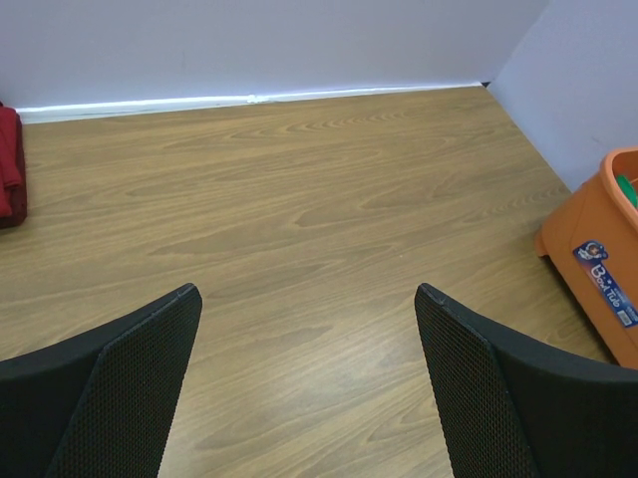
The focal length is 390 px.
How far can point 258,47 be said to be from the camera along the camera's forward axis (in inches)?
23.07

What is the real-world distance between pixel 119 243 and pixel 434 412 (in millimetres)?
420

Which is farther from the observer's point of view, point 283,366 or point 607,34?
point 607,34

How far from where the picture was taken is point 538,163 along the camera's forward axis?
0.760 m

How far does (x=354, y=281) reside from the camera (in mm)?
515

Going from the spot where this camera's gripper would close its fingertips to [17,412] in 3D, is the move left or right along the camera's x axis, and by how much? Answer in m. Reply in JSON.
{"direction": "left", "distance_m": 0.042}

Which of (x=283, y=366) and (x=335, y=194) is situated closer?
(x=283, y=366)

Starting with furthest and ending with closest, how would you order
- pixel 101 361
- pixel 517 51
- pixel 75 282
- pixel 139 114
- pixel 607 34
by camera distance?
1. pixel 517 51
2. pixel 607 34
3. pixel 139 114
4. pixel 75 282
5. pixel 101 361

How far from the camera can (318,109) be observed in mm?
674

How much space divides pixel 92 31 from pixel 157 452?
54.5cm

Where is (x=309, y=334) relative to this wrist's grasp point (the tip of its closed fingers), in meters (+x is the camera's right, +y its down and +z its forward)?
(-0.008, 0.088, 0.313)

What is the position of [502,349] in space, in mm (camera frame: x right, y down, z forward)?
(39, 23, 83)

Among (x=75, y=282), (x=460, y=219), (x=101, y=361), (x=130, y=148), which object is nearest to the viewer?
(x=101, y=361)

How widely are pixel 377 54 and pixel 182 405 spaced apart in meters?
0.626

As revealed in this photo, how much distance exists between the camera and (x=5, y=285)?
404 mm

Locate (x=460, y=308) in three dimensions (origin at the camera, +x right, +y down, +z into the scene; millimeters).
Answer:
(41, 19, 115)

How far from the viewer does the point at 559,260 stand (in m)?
0.586

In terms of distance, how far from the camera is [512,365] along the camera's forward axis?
2.92 inches

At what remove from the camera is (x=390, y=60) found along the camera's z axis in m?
0.708

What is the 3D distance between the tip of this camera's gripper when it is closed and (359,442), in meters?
0.332

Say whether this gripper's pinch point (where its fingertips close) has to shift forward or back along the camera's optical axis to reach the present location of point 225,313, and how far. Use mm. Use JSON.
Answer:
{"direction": "forward", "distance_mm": 300}

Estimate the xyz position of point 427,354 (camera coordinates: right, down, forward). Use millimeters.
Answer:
(37, 38, 135)

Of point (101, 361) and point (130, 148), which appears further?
point (130, 148)

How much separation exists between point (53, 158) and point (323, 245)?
0.365 m

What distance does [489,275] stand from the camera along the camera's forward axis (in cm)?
58.0

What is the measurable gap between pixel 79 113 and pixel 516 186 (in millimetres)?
719

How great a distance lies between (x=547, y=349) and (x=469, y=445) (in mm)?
32
